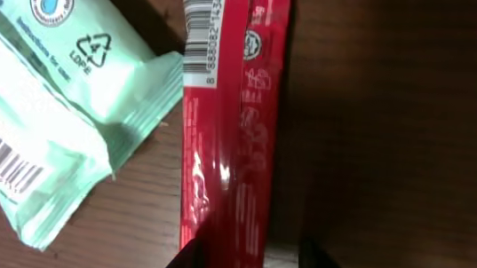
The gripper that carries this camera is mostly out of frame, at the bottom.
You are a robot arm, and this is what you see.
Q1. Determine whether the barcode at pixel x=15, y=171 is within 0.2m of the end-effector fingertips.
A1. yes

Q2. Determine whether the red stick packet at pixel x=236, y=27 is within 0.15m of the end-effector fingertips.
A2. yes

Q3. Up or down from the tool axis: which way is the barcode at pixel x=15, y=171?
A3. up

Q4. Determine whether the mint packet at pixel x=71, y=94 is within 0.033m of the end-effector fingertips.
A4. no

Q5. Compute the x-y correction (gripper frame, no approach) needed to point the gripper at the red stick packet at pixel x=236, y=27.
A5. 0.002m left, 0.070m up

